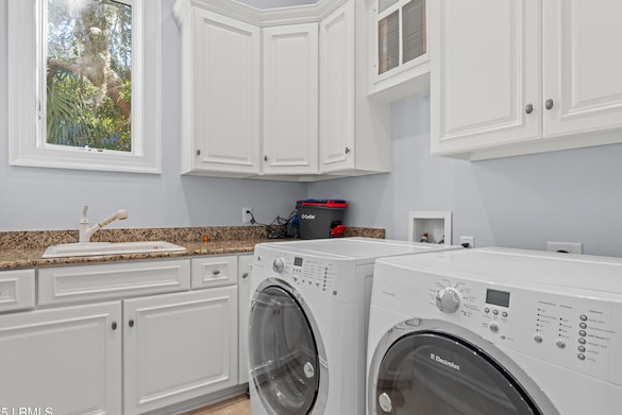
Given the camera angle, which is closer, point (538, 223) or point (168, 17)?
point (538, 223)

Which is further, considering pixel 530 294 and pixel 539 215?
pixel 539 215

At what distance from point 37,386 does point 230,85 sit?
1.91 metres

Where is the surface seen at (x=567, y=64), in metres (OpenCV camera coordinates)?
(0.84, -0.47, 1.17)

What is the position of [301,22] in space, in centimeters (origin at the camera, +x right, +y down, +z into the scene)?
(-7, -128, 248)

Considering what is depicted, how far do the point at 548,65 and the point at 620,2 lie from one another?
227 millimetres

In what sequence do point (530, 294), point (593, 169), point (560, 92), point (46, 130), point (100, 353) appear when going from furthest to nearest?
1. point (46, 130)
2. point (100, 353)
3. point (593, 169)
4. point (560, 92)
5. point (530, 294)

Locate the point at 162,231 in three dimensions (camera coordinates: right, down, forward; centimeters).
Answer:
(-101, 16, 243)

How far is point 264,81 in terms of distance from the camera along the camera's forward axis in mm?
2511

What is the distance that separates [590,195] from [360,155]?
116 centimetres

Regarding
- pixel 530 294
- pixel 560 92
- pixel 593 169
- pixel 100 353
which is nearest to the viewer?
pixel 530 294

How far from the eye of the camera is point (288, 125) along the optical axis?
251 cm

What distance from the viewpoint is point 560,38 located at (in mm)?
1182

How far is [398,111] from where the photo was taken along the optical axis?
2272 mm

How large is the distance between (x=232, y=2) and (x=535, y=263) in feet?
7.50

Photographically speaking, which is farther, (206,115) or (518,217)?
(206,115)

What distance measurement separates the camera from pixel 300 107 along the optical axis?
251cm

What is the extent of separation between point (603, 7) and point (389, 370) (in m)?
1.27

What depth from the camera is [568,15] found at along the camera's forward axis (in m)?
1.17

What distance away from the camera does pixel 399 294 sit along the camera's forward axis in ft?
3.34

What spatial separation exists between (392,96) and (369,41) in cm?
37

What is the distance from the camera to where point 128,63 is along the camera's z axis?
2.44m

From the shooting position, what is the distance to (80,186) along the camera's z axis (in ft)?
7.17
